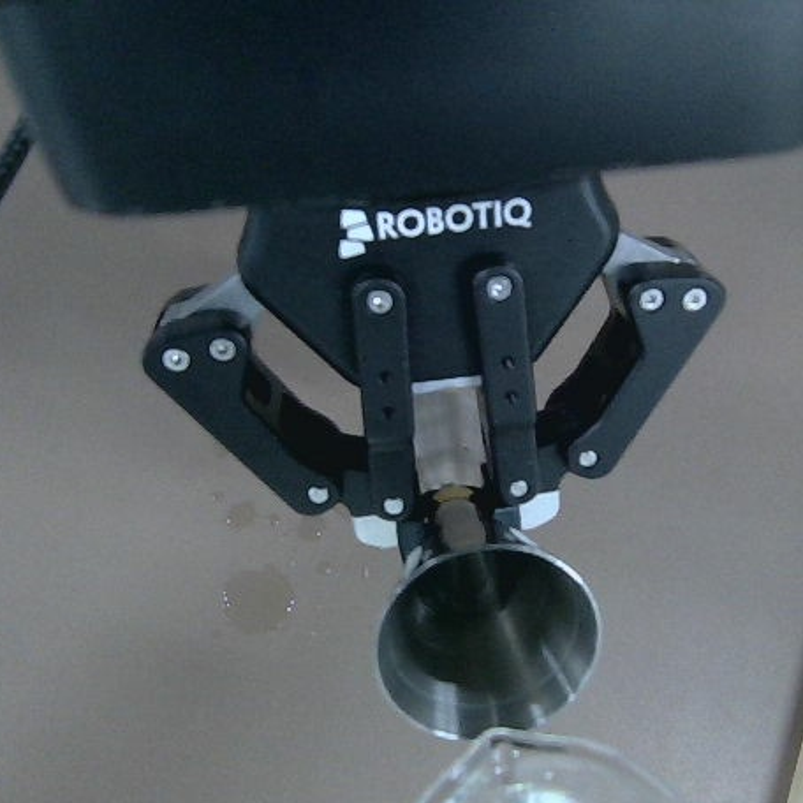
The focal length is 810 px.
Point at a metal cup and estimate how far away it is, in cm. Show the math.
Location: (488, 641)
Endpoints: (426, 726), (542, 551)
Apparent span = sqrt((542 - 426)^2 + (726 - 551)^2) = 210 px
True span: about 5.4 cm
Depth = focal length * true span / apparent span = 810 * 5.4 / 210 = 20.8 cm
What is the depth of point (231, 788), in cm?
35.4
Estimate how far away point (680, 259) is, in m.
0.192
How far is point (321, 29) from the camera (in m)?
0.079
